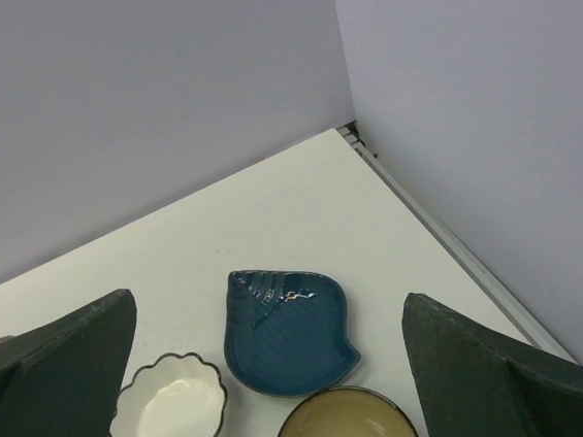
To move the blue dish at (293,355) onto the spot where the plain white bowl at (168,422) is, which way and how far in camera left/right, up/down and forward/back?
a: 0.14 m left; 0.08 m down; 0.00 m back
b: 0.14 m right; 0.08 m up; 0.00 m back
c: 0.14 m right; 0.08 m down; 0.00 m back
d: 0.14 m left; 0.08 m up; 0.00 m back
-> a
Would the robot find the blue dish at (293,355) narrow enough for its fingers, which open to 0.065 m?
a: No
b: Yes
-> a
